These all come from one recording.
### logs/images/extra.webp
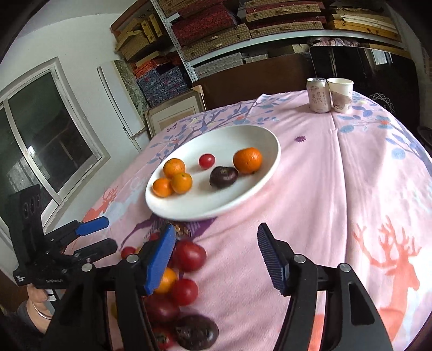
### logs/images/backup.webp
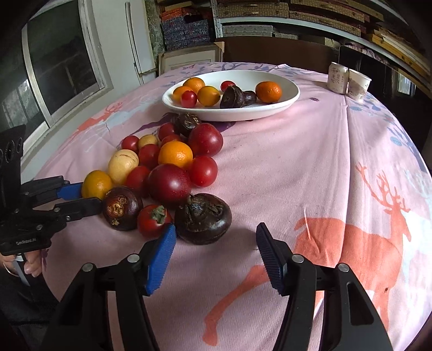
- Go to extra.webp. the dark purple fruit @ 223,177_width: 4.4 centimeters
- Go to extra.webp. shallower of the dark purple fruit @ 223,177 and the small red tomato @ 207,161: the dark purple fruit
